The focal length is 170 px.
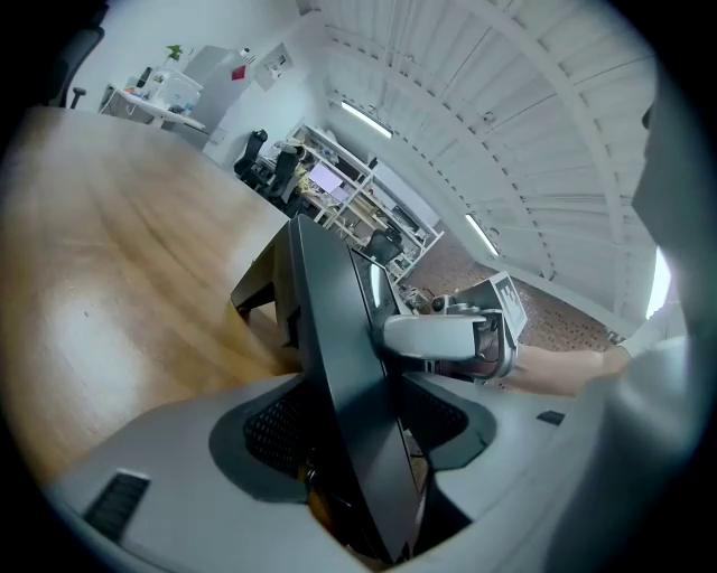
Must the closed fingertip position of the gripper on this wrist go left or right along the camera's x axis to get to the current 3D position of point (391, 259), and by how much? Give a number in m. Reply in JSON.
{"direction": "right", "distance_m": 0.496}

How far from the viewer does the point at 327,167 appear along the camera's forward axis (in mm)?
2870

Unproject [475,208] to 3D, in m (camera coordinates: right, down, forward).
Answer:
(2.532, -1.613, 3.035)

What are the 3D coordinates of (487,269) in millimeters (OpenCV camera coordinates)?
(3329, -368, 3702)

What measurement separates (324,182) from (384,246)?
5.279 ft

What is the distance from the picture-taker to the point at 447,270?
5040 millimetres

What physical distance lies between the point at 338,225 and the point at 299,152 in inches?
67.01

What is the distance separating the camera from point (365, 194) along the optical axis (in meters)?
3.110

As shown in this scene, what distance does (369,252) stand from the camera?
98.20 inches

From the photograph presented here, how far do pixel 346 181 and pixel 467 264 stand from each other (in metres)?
3.985

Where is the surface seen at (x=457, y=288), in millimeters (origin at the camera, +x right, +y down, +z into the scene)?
(2714, 128, 4209)

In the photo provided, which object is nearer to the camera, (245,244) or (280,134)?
(245,244)

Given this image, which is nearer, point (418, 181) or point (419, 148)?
point (419, 148)

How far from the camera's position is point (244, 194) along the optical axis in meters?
0.349

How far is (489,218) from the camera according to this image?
9.517 feet

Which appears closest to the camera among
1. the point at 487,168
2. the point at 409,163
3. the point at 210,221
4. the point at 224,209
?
the point at 210,221

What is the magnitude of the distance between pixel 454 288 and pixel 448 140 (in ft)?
11.675

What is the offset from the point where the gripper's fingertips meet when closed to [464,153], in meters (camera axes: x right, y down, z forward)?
(1.657, -2.085, 1.884)

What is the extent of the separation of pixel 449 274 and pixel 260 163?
18.126ft

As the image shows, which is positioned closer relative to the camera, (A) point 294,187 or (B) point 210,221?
(B) point 210,221

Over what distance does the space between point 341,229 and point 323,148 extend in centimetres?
191.1

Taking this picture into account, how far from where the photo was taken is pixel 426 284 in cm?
549.3

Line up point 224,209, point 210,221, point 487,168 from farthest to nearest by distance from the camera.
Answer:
point 487,168 > point 224,209 > point 210,221

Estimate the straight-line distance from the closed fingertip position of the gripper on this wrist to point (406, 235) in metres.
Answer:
3.745

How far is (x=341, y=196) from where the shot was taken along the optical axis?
2.663 metres

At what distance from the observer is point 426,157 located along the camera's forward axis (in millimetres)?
2850
